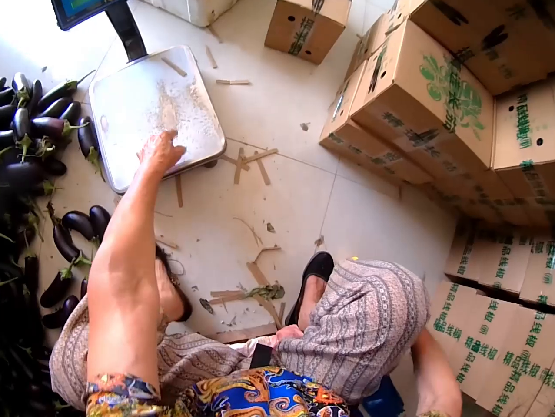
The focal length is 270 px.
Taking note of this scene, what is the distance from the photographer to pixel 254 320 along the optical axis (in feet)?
2.248

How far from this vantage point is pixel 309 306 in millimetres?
630

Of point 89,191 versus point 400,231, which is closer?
point 89,191

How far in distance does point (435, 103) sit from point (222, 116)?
0.531m

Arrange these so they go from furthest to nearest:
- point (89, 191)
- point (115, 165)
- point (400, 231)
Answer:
point (400, 231)
point (89, 191)
point (115, 165)

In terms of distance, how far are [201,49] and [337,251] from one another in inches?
28.13

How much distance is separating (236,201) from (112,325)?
50.2 cm

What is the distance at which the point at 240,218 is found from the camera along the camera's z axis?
683 mm

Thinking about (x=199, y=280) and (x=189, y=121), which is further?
(x=199, y=280)

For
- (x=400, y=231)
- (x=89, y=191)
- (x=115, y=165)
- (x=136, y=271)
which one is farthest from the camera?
(x=400, y=231)

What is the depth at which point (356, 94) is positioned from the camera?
21.53 inches

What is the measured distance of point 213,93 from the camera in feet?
2.228

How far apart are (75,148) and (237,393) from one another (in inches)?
29.19

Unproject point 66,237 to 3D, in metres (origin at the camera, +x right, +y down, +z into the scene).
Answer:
(-0.582, 0.077, 0.565)

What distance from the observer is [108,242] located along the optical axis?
0.254 m

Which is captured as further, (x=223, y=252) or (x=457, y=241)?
(x=457, y=241)

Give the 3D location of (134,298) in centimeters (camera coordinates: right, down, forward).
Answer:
(-14.9, 9.5, 23.9)

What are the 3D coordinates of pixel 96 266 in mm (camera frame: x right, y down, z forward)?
(-196, 63, 237)

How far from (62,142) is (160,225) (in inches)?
15.03

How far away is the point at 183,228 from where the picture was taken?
0.655m

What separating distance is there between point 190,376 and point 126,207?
28.3 centimetres

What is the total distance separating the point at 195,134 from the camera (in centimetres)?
58.0

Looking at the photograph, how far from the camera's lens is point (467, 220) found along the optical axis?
0.780m
